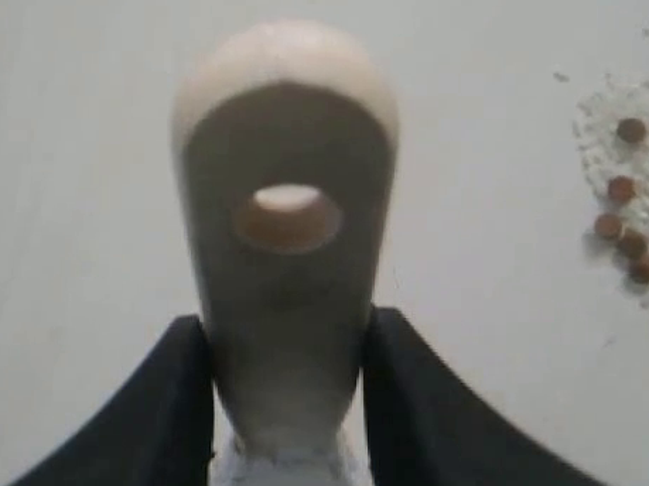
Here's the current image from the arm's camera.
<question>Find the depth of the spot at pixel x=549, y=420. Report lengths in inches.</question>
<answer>9 in</answer>
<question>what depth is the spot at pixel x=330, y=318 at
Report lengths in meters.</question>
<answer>0.10 m</answer>
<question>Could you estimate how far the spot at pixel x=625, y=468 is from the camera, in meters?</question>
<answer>0.23 m</answer>
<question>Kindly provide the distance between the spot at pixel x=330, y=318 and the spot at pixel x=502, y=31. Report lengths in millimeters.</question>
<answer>167 mm</answer>
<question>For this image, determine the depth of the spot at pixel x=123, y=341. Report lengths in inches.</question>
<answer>13 in</answer>
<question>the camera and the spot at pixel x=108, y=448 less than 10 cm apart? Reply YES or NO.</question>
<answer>YES</answer>
